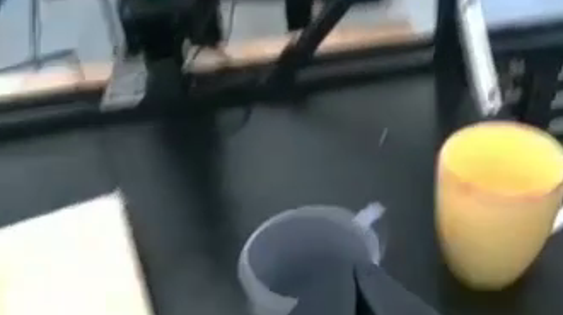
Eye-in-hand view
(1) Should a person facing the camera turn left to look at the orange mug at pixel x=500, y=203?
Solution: Yes.
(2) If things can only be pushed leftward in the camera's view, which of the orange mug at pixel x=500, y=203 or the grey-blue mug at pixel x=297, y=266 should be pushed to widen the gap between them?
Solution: The grey-blue mug.
